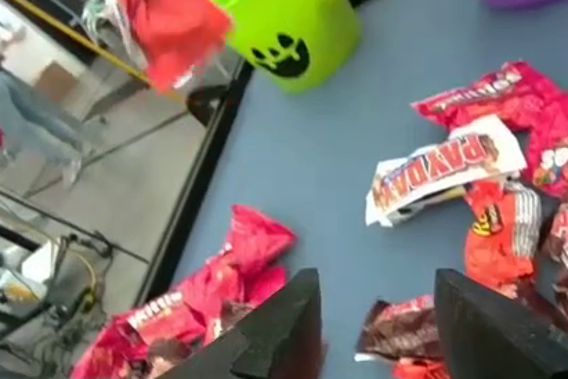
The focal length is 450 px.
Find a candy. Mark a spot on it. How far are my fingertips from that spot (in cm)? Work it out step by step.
Where the fingertips would meet: pixel (380, 297), depth ≈ 11.0 cm
Candy: pixel (509, 94), depth ≈ 28.0 cm
Ahead = object depth - fingertip depth = 28.0 - 11.0 = 17.0 cm
Right of the fingertips ≈ 9.7 cm
Down from the fingertips ≈ -9.7 cm
Distance = √(ahead² + right² + down²) = √(17.0² + 9.7² + (-9.7)²) = 21.8 cm
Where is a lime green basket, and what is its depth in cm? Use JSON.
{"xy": [295, 35], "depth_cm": 41.3}
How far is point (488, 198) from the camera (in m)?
0.238
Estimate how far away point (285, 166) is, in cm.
40.7
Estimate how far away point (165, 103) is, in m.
3.611
